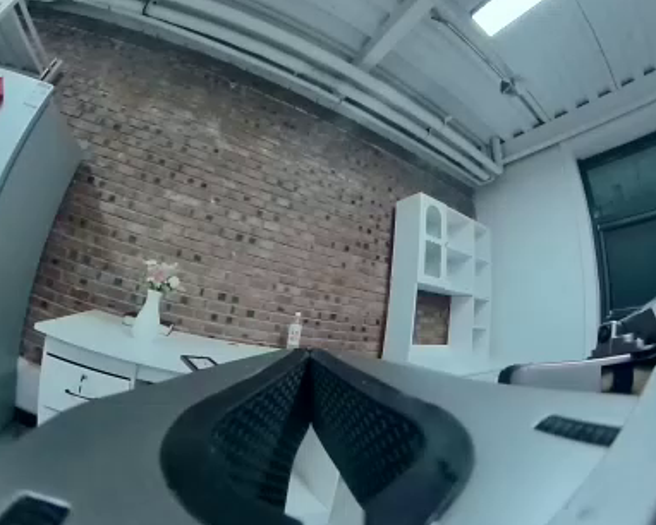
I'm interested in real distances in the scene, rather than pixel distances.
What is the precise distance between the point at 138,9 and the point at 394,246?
8.164 ft

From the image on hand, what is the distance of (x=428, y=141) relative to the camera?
2.051 metres

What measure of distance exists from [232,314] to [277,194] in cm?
78.5

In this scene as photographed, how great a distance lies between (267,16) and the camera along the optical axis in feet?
4.391

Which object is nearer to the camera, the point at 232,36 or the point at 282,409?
the point at 282,409

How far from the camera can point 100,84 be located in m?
1.028

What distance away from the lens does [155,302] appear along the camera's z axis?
0.908m

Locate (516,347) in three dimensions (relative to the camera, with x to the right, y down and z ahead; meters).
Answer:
(1.613, 0.794, 2.009)

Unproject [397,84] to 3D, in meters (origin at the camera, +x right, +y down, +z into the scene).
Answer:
(0.636, -1.526, 1.891)

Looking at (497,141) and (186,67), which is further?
(497,141)

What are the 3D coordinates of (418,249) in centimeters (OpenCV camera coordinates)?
(61.8, -7.6, 174.2)

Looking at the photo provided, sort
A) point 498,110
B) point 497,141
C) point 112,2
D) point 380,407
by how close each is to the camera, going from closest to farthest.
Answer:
point 380,407 < point 112,2 < point 498,110 < point 497,141

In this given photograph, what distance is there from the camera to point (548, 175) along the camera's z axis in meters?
1.979

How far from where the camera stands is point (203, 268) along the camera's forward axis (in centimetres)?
135.4

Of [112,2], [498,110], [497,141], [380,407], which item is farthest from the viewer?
[497,141]

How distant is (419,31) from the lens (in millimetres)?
1381

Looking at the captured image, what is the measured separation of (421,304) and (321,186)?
1.253 meters

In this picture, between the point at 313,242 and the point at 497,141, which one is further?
the point at 497,141

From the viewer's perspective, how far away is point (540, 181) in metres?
2.056

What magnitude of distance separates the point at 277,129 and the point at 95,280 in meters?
1.463

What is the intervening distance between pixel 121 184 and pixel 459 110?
283.3 cm

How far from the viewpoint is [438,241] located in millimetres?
1826

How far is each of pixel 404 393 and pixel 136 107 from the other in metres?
1.874
